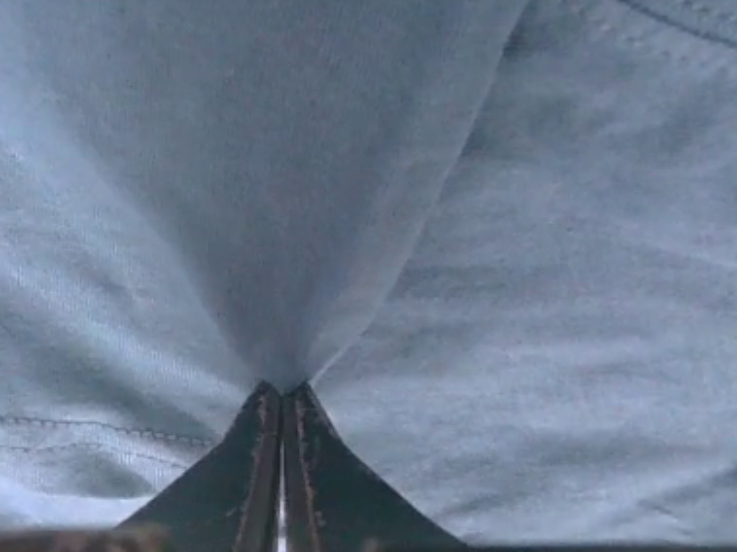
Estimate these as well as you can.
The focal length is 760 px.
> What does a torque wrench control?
How tightly a fastener is turned.
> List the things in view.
A blue-grey stitched cloth and the two dark, worn fingers of a gripper.
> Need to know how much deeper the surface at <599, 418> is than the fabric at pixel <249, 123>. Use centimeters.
3.8 cm.
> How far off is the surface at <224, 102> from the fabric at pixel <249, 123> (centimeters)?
0.4 cm.
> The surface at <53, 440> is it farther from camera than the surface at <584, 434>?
Yes.
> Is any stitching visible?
Yes, along the seams.
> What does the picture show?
A dark two-fingered gripper is pinching and pulling up a fold of light blue-grey cloth with stitched seams.
